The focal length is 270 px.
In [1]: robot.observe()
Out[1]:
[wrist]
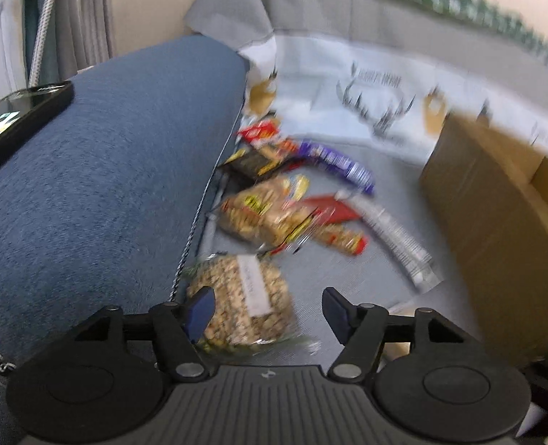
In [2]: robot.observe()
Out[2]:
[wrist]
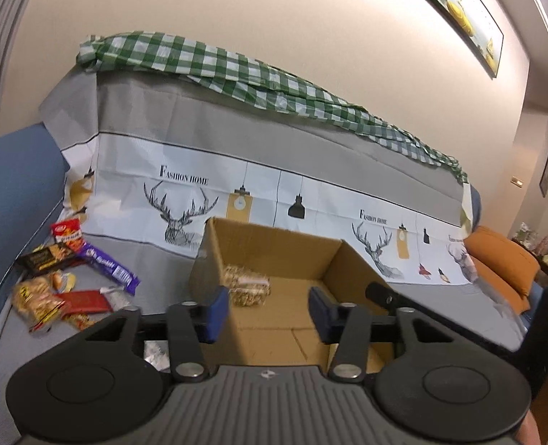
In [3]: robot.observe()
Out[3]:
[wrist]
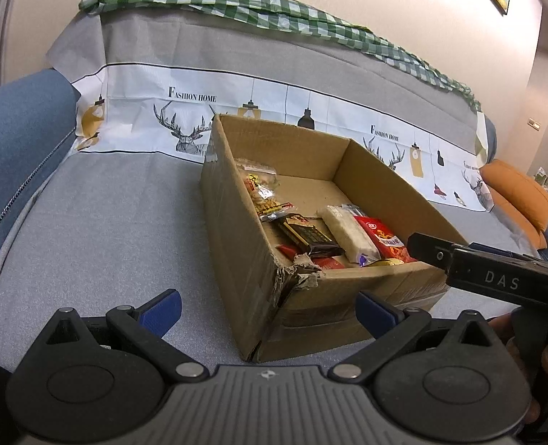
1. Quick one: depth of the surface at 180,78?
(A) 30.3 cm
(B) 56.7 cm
(B) 56.7 cm
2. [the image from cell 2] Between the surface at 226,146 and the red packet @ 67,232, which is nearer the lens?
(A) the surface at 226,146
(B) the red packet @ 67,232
(B) the red packet @ 67,232
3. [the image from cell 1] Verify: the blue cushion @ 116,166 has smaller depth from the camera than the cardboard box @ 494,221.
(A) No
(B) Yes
(B) Yes
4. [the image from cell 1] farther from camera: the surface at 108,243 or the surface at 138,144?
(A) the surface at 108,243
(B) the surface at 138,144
(B) the surface at 138,144
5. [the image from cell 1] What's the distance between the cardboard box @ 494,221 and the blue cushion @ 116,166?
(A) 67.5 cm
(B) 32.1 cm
(B) 32.1 cm
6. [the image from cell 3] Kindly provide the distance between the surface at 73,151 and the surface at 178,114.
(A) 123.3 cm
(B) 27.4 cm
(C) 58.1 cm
(B) 27.4 cm
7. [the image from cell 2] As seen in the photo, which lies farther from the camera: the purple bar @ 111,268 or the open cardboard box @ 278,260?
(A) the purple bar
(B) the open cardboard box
(B) the open cardboard box
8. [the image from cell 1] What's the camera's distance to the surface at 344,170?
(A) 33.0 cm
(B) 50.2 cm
(A) 33.0 cm
